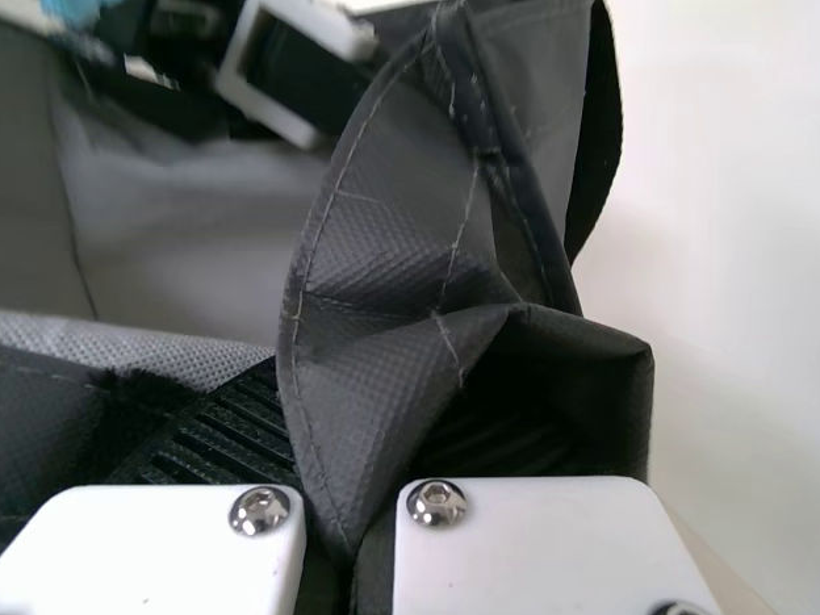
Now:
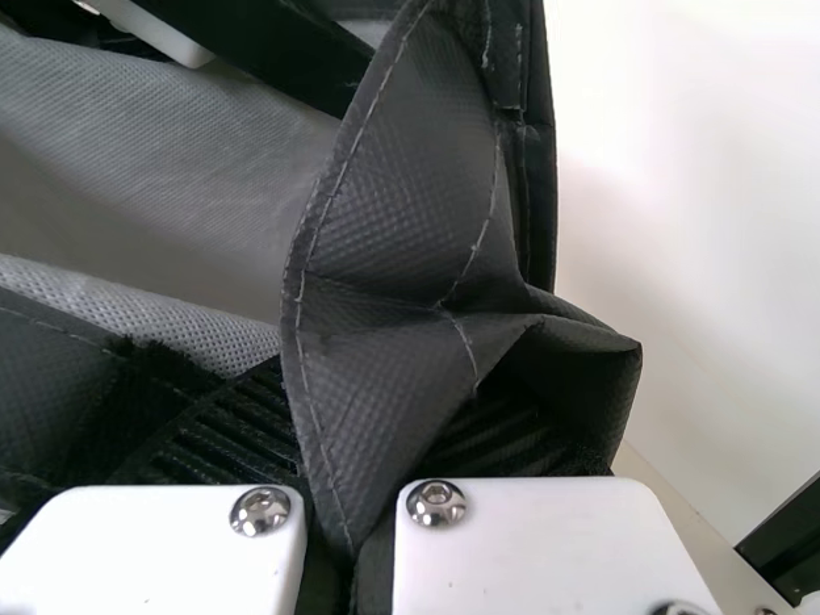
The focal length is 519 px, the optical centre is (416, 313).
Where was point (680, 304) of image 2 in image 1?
[763, 410]
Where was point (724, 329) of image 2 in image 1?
[812, 440]
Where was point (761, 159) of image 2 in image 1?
out of view
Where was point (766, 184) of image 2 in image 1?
out of view
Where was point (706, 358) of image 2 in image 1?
[790, 464]
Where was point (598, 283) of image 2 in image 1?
[673, 379]
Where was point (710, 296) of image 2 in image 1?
[797, 408]
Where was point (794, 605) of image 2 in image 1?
out of view
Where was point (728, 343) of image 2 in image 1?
[816, 454]
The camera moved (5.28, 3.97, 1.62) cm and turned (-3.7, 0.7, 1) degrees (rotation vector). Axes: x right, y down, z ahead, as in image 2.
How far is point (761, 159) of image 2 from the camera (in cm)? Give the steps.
Match in image 1: out of view, so can't triangulate
Depth: about 22.4 cm
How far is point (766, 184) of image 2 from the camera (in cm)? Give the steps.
Match in image 1: out of view, so can't triangulate
Depth: about 22.6 cm
